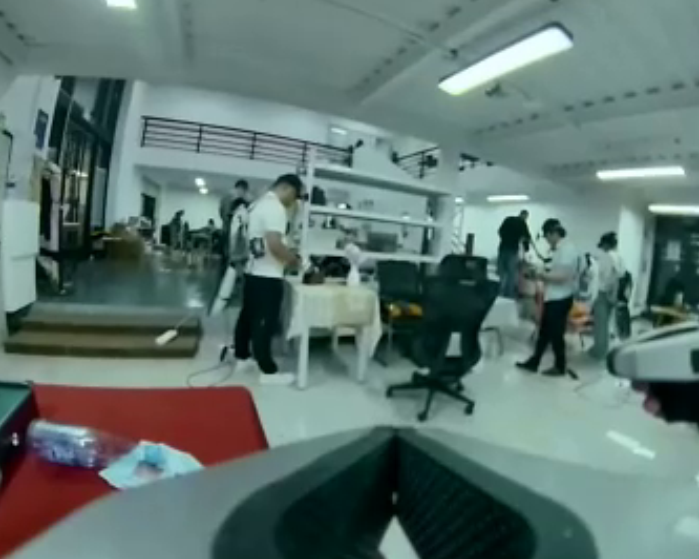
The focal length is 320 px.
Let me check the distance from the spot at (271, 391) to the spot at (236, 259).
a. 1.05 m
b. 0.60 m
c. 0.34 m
a
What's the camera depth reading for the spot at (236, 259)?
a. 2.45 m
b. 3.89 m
a
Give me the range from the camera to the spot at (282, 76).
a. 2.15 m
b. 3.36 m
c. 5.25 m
b
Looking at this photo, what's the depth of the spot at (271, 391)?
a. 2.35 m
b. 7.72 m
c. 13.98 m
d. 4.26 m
a
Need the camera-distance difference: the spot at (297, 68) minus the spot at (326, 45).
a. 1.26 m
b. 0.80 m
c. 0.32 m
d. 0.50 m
d
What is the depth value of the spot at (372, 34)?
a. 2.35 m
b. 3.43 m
a
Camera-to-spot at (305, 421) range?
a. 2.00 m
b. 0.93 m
a
